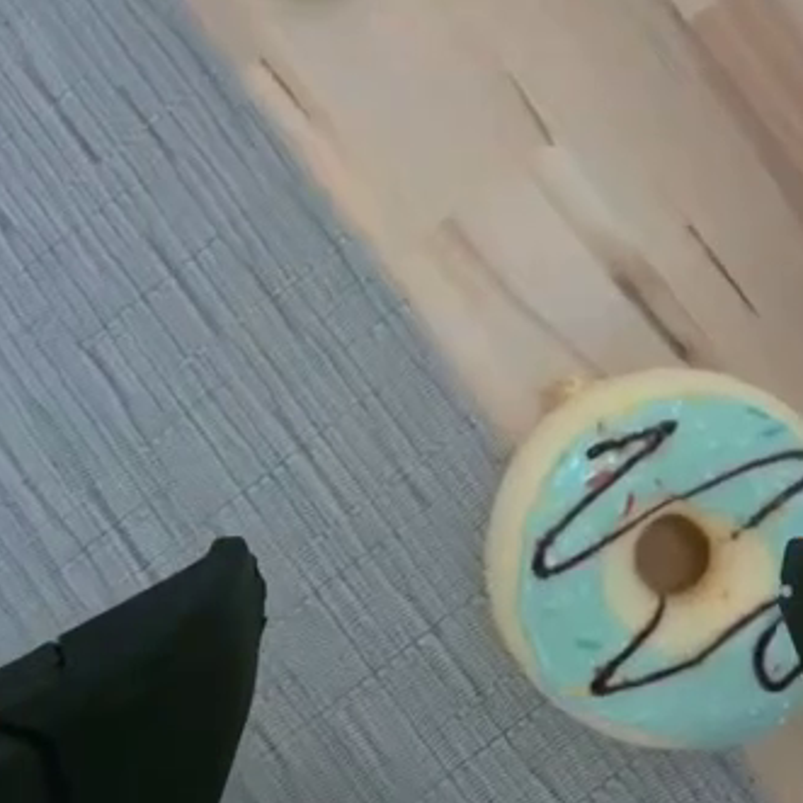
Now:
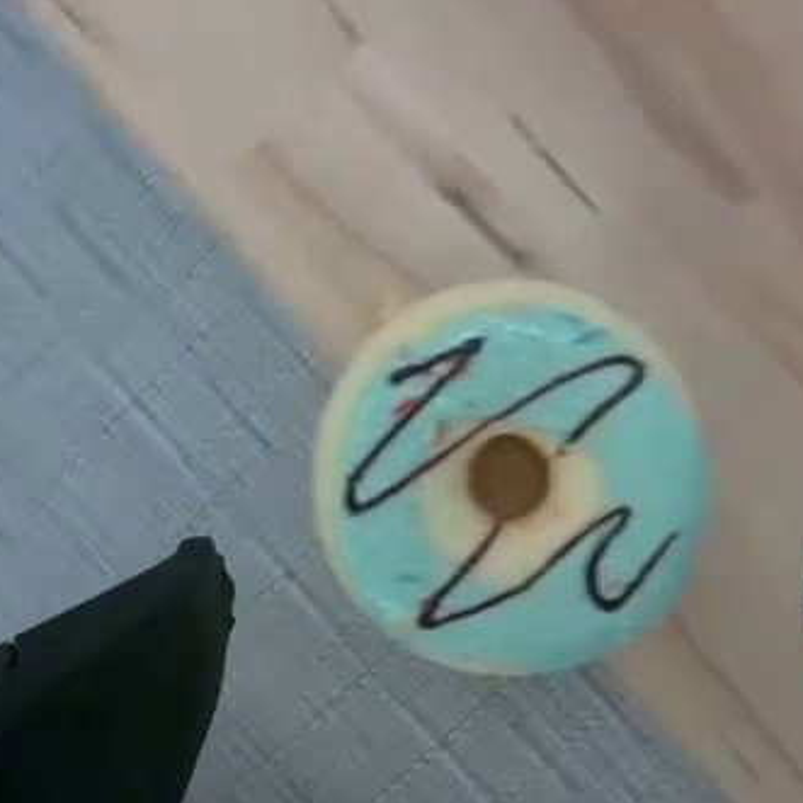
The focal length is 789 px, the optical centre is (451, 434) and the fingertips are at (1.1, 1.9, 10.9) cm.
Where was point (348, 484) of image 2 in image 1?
[538, 549]
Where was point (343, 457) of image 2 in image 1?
[536, 521]
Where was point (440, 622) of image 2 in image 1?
[612, 689]
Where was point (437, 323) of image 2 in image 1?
[632, 404]
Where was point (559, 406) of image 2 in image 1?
[739, 492]
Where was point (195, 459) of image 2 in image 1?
[354, 510]
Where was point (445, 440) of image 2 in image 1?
[630, 514]
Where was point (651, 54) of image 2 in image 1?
out of view
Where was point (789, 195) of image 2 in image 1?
out of view
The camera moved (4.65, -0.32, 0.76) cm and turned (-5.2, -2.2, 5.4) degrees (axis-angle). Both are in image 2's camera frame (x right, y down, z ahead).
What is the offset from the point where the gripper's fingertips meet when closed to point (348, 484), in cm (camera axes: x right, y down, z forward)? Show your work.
In image 1: (538, 549)
Lens distortion: small
Corrected for the turn = (538, 549) rotated by (5.2, 2.2, -5.4) degrees = (575, 467)
Shift in x = 575 − 348 = 227 px
Pixels from centre = 575 − 451 = 124 px
Depth = (focal length × move right − pixels from centre × move ahead) ÷ shift = (789 × 4.65 − 124 × 0.76) ÷ 227 = (3668.85 − 94.24) ÷ 227 = 3574.61 ÷ 227 = 15.7 cm
Right of the camera = (x − centre x) × depth ÷ focal length = (348 − 451) × 15.7 ÷ 789 = -2.0 cm
Down from the camera = (y − centre y) × depth ÷ focal length = (484 − 434) × 15.7 ÷ 789 = 1.0 cm
Offset = (right, down, depth) − fingertips = (-2.0, 1.0, 15.7) − (1.1, 1.9, 10.9) = (-3.1, -0.9, 4.8) cm
If I closed now, would that point be between the fingertips? no
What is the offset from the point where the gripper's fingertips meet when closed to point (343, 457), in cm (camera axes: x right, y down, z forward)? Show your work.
In image 1: (536, 521)
Lens distortion: small
Corrected for the turn = (536, 521) rotated by (5.2, 2.2, -5.4) degrees = (571, 440)
Shift in x = 571 − 343 = 228 px
Pixels from centre = 571 − 451 = 120 px
Depth = (focal length × move right − pixels from centre × move ahead) ÷ shift = (789 × 4.65 − 120 × 0.76) ÷ 228 = (3668.85 − 91.2) ÷ 228 = 3577.65 ÷ 228 = 15.7 cm
Right of the camera = (x − centre x) × depth ÷ focal length = (343 − 451) × 15.7 ÷ 789 = -2.1 cm
Down from the camera = (y − centre y) × depth ÷ focal length = (457 − 434) × 15.7 ÷ 789 = 0.5 cm
Offset = (right, down, depth) − fingertips = (-2.1, 0.5, 15.7) − (1.1, 1.9, 10.9) = (-3.2, -1.4, 4.8) cm
If I closed now, would that point be between the fingertips? no
